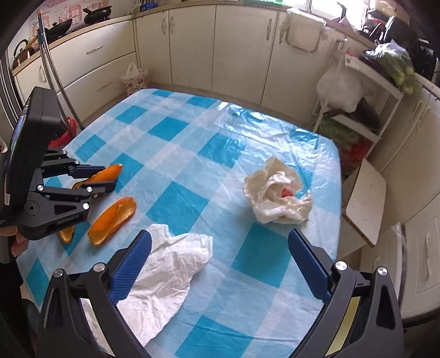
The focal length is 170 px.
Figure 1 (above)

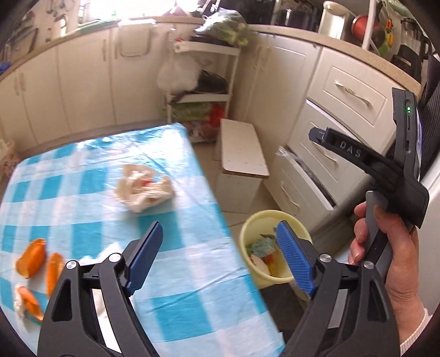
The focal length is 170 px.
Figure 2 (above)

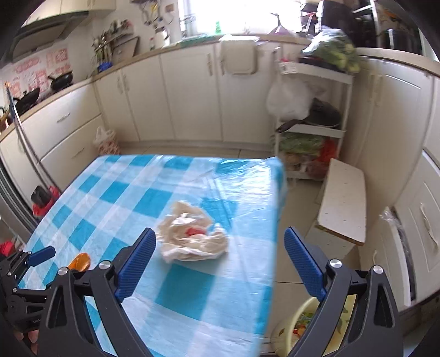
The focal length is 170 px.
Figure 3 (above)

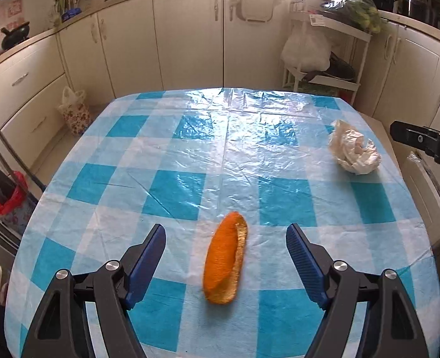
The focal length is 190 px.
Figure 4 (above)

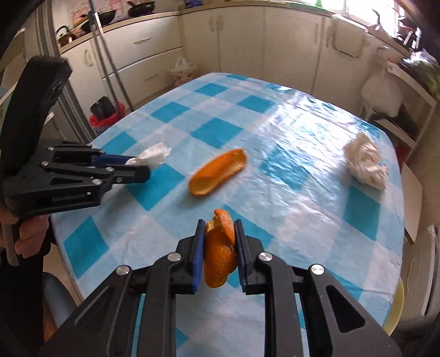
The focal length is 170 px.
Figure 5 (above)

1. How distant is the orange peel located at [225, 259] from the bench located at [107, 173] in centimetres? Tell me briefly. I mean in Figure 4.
Around 17.0 cm.
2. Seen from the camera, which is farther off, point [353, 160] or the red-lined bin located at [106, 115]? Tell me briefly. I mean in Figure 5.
the red-lined bin located at [106, 115]
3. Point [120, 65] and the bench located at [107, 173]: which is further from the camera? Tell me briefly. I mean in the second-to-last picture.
The more distant is point [120, 65].
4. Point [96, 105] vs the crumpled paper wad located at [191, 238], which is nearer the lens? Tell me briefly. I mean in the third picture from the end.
The crumpled paper wad located at [191, 238], it seems.
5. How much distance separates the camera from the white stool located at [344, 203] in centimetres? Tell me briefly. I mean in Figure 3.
Maybe 42.2 cm.
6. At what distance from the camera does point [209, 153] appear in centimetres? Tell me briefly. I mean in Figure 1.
24.1 cm, roughly.
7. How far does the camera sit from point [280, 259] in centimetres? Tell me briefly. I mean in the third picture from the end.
Around 58.1 cm.
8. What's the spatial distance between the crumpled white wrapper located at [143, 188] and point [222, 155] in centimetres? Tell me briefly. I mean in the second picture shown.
The distance is about 42.6 cm.
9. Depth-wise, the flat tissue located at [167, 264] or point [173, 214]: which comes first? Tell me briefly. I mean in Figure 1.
The nearer one is the flat tissue located at [167, 264].
